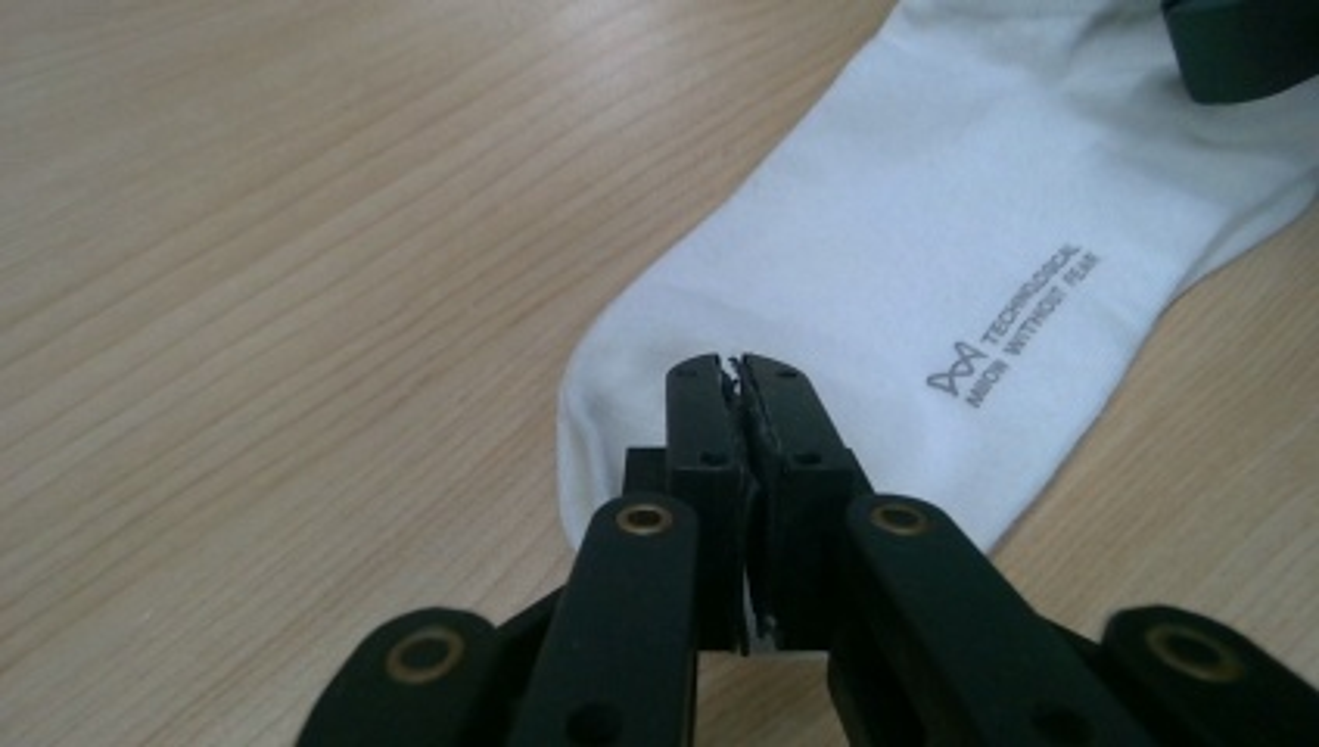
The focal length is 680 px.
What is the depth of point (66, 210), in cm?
16.6
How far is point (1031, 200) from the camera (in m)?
0.150
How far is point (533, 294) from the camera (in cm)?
14.7
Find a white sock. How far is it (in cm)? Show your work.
Location: (950, 256)
Edges: (779, 150), (1076, 438)
Size in pixels = √((1076 - 779)² + (438 - 150)²) = 414 px
Physical size ≈ 8.9 cm
Depth = focal length · physical size / size in pixels = 680 · 8.9 / 414 = 14.6 cm
